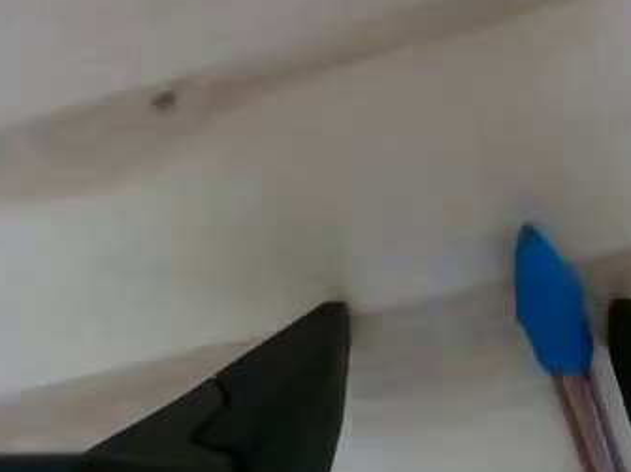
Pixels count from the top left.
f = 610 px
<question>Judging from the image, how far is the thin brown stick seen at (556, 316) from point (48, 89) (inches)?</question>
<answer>roughly 3.5 inches</answer>
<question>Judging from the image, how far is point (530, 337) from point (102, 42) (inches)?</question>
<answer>roughly 3.3 inches</answer>
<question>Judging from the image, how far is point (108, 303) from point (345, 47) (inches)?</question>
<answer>roughly 2.4 inches</answer>
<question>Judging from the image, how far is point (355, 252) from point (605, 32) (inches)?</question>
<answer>roughly 2.1 inches</answer>
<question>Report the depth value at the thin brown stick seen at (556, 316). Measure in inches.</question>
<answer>roughly 3.9 inches</answer>
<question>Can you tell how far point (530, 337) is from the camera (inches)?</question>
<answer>roughly 4.0 inches</answer>
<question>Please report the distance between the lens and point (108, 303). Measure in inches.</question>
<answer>roughly 4.6 inches</answer>
